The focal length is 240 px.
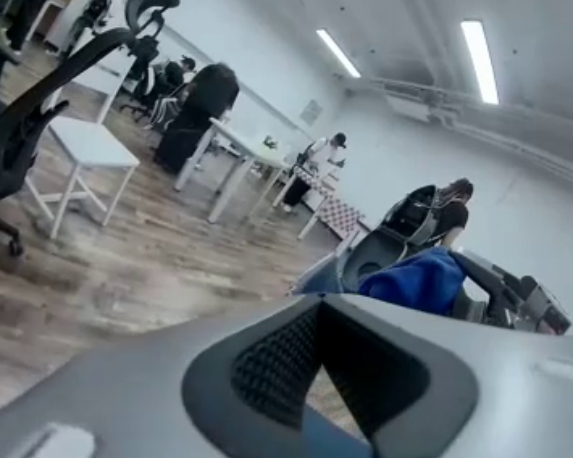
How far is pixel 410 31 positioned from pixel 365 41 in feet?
3.46

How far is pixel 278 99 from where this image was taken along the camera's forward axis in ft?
16.19

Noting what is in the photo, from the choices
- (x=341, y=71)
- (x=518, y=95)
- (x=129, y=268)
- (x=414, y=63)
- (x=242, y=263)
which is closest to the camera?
(x=129, y=268)

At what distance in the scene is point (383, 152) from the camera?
4470 mm

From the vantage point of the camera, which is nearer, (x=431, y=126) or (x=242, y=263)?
(x=242, y=263)

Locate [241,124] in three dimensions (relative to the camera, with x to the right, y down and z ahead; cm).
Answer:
(-104.0, -224.3, 499.8)

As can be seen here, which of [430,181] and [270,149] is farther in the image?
[430,181]

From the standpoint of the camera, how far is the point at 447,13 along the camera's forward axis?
1.91 m

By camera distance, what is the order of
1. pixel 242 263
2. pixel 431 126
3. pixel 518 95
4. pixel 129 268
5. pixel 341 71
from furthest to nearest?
pixel 341 71, pixel 431 126, pixel 518 95, pixel 242 263, pixel 129 268

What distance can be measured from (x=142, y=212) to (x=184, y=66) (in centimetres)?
260.5

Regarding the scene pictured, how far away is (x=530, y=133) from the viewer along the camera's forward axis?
239.8 cm

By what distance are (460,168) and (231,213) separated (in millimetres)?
3590

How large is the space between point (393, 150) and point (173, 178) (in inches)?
154.46

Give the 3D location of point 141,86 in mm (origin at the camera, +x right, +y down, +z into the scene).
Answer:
(-2099, -1865, 2799)

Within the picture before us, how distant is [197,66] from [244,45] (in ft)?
3.37

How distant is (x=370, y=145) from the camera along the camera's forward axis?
473.6 centimetres

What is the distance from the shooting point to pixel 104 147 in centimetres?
101.9

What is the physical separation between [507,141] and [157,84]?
16.255 ft

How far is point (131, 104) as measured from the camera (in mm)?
3343

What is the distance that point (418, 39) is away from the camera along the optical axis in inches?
94.70

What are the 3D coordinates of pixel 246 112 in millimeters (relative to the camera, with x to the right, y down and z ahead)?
(-931, -2494, 4860)

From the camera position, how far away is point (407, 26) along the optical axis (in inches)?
99.67

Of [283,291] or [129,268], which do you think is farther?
[283,291]
